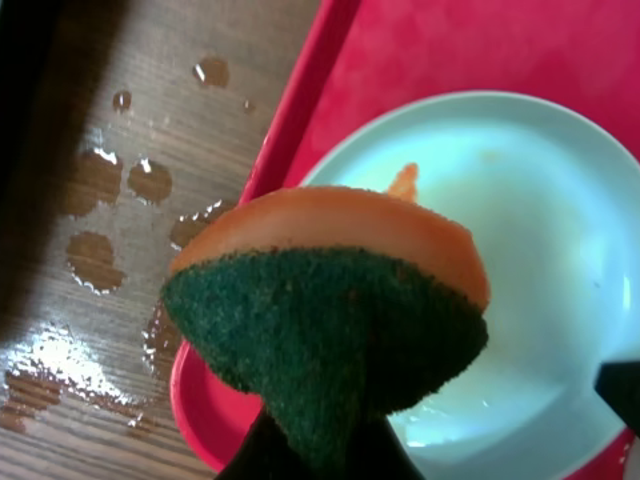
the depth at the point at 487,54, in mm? 187 millimetres
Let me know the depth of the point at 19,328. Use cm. 19.7 centimetres
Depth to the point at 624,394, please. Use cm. 19.5 centimetres
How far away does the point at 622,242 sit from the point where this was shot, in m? 0.200 metres
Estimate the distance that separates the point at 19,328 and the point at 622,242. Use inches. 11.1 inches
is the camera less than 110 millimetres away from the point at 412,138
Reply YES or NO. NO
